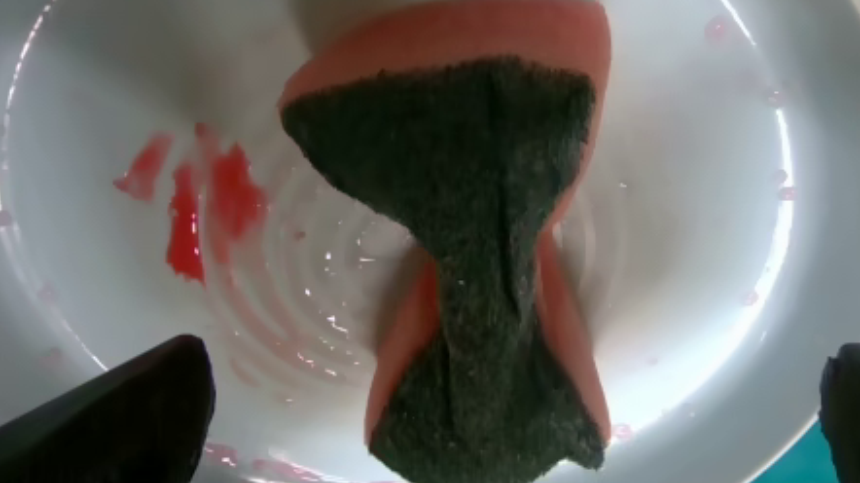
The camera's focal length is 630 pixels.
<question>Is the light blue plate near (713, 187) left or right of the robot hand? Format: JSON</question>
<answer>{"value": "right"}</answer>
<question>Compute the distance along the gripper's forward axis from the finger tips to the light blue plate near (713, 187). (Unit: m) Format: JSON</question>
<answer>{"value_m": 0.046}</answer>
